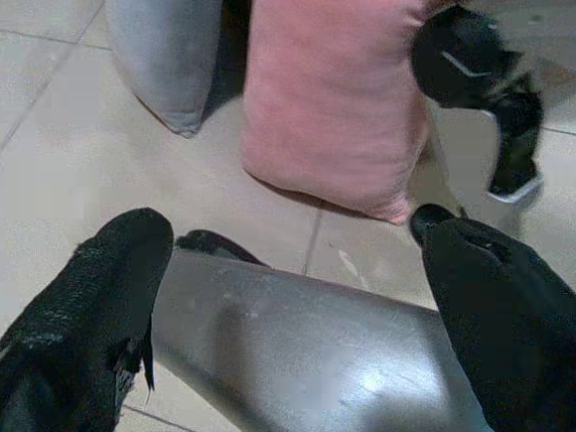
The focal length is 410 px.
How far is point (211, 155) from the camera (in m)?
0.66
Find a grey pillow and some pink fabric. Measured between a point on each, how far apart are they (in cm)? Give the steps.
Grey pillow: at (162, 6), depth ≈ 52.3 cm
Pink fabric: at (334, 132), depth ≈ 47.7 cm
Offset across the image ≈ 27.5 cm
Depth offset = 52.3 − 47.7 = 4.6 cm
Straight-line distance = √(offset across the image² + depth offset²) = √(27.5² + 4.6²) = 27.9 cm
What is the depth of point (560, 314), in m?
0.07
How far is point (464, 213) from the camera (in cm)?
50.9
